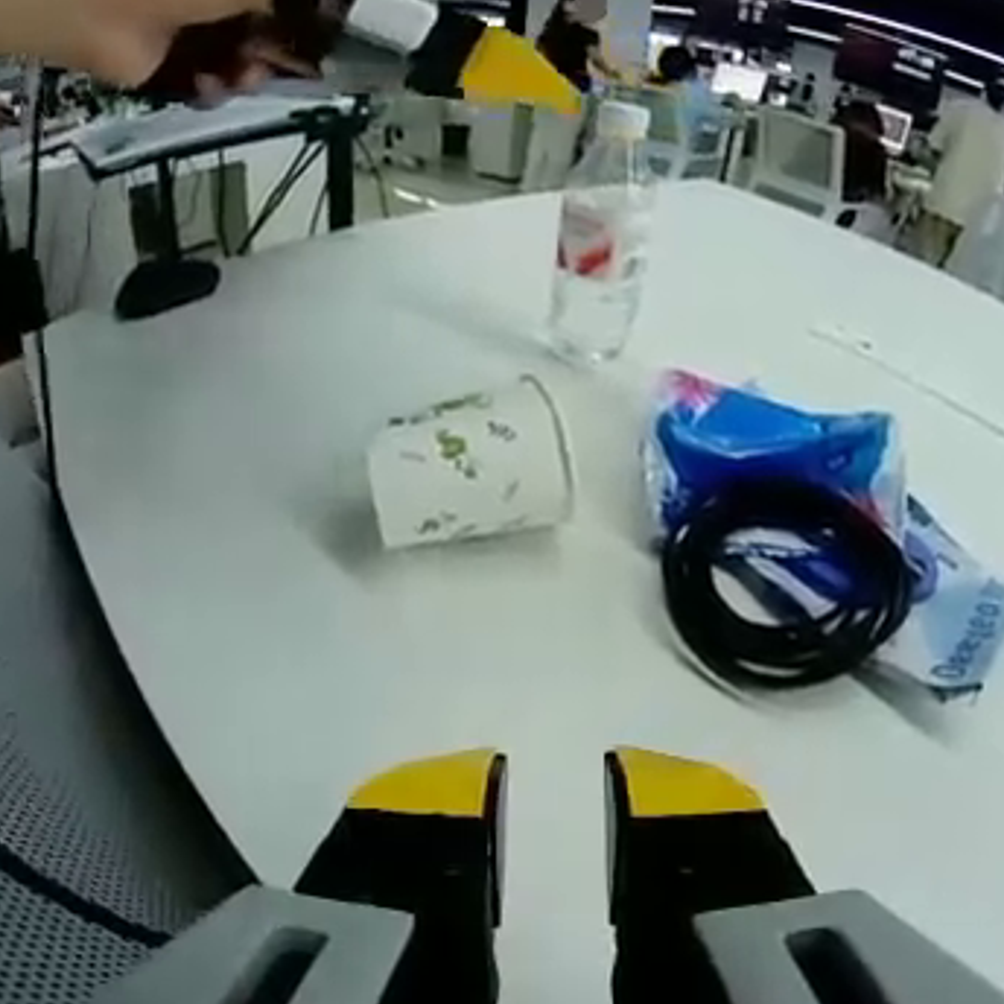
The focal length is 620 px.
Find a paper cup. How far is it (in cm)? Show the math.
Location: (474, 465)
Edge pixels: (372, 479), (565, 446)
Apparent size = sqrt((565 - 372)**2 + (479 - 446)**2) = 196 px
Real size ~ 7.9 cm
Depth = focal length * real size / apparent size = 620 * 7.9 / 196 = 25.0 cm
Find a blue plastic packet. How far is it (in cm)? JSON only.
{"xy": [716, 433], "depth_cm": 29.9}
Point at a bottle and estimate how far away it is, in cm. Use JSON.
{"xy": [605, 232], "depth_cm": 35.4}
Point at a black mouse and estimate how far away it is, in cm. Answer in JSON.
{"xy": [156, 287], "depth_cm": 43.9}
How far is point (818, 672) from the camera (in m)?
0.22
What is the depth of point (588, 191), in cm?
34.8
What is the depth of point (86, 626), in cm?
21.4
